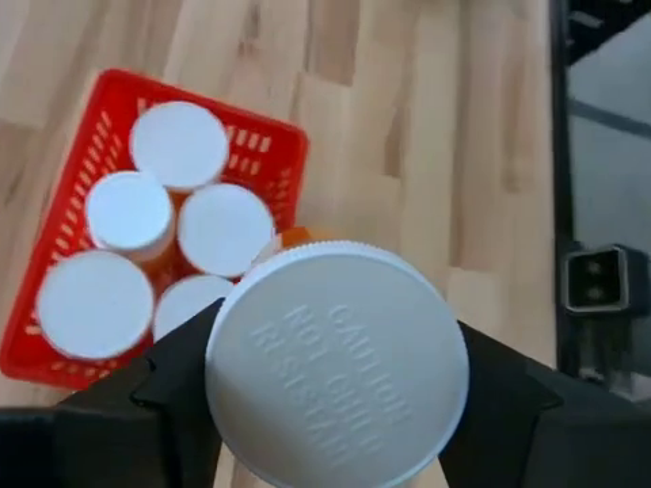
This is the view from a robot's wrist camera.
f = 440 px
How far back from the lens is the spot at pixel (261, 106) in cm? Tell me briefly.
About 30.1 cm.
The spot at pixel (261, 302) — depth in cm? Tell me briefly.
Roughly 7.4 cm from the viewpoint.
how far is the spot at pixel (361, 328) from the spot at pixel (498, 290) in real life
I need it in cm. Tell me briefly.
approx 28.6 cm
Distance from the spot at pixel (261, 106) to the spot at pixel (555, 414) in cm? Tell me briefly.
Just about 27.9 cm.
